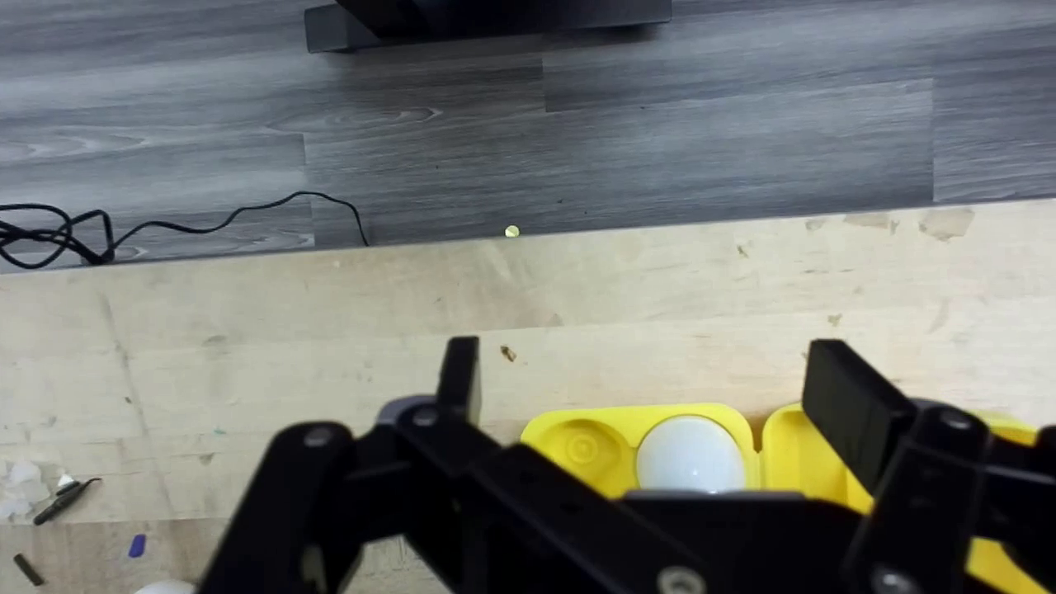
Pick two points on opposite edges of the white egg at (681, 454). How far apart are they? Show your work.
True size ≈ 4.3 cm
Edges: (637, 454), (740, 454)
Apparent size = 740 − 637 = 103 px
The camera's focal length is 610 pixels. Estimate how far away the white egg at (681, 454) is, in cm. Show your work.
Depth = focal length × true size / apparent size = 610 × 4.3 / 103 = 25.5 cm
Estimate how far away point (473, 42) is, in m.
1.187
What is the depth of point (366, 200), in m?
1.245
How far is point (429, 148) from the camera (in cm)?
122.2
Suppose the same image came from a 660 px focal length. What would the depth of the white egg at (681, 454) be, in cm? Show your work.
Depth = focal length × true size / apparent size = 660 × 4.3 / 103 = 27.6 cm
